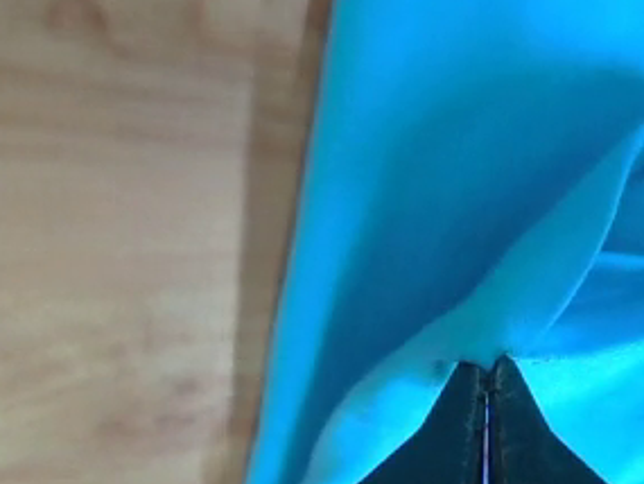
1. Give me the depth of pixel (371, 342).
0.202 m.
2. How much more distant from the viewpoint is pixel (118, 394) than pixel (109, 222)?
0.031 m.
3. What's the camera's distance to pixel (251, 26)?
0.154 m.
4. Does pixel (353, 430) lie beyond 0.3 m of the camera? True or false?
False.
5. Does the camera see pixel (613, 453) from a shorter distance than pixel (568, 14)? True or false?
False.
